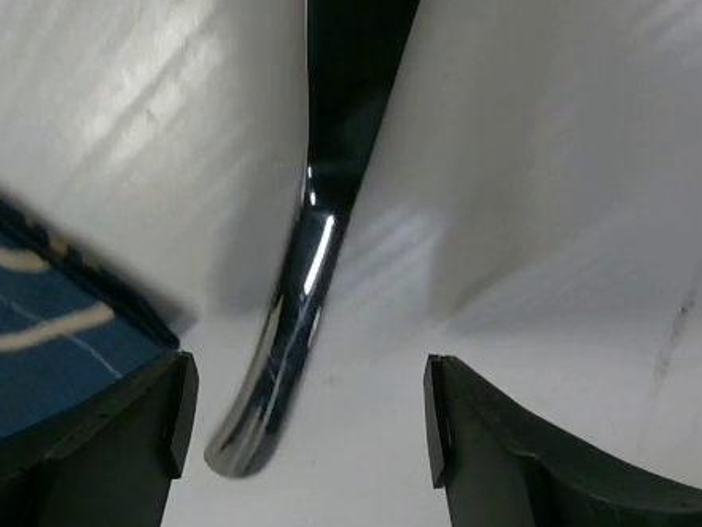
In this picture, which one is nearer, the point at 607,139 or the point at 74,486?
the point at 74,486

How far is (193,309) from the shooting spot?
6.36 inches

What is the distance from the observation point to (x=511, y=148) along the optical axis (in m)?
0.129

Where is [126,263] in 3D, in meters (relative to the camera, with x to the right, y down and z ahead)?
(-0.056, 0.000, 0.154)

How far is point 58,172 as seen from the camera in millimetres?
140

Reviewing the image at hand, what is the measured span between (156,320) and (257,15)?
0.267ft

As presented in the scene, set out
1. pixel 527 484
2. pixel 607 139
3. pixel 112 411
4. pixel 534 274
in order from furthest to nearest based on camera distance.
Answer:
pixel 534 274, pixel 607 139, pixel 112 411, pixel 527 484

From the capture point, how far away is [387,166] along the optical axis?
133mm

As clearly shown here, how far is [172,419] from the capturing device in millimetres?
138

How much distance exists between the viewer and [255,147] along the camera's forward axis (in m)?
0.133

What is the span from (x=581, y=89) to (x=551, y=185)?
2.1 centimetres

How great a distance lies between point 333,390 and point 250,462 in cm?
4.2

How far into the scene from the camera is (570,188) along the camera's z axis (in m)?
0.134

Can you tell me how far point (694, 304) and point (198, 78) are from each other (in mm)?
124

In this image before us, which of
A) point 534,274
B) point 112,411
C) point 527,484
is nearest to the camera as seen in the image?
point 527,484

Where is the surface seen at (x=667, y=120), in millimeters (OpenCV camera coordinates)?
(62, -28, 124)

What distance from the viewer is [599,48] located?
0.117 metres

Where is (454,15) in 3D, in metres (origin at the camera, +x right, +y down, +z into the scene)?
(0.019, -0.045, 0.115)

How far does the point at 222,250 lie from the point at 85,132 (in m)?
0.040

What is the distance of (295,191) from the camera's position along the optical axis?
13.9 centimetres

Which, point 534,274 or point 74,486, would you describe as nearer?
point 74,486

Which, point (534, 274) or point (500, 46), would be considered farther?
point (534, 274)

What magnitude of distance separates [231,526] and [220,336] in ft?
0.313
